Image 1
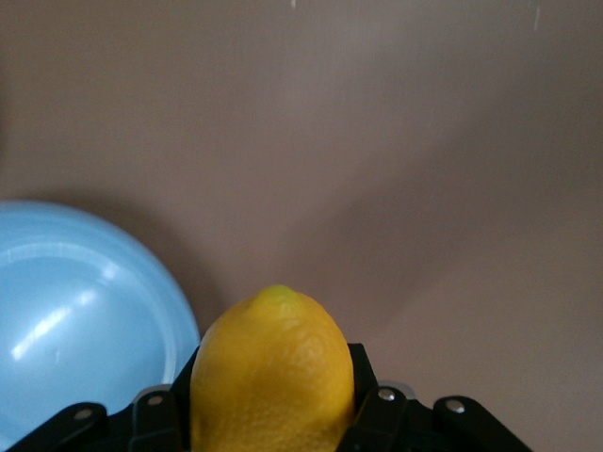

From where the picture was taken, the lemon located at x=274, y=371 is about 11 centimeters away.
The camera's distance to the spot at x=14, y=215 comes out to 21 centimeters.
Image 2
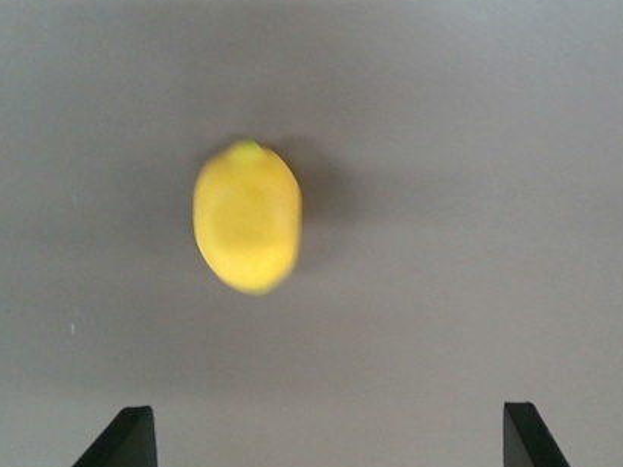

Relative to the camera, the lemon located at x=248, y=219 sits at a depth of 34 centimeters.
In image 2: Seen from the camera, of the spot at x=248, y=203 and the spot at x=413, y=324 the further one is the spot at x=413, y=324.
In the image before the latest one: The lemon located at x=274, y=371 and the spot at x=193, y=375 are 3 centimeters apart.
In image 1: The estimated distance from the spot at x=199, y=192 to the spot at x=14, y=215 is 10 centimeters.
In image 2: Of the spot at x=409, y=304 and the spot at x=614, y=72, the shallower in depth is the spot at x=614, y=72.
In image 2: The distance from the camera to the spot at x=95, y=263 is 42 centimeters.
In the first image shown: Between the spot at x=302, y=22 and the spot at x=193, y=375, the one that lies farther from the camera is the spot at x=302, y=22.
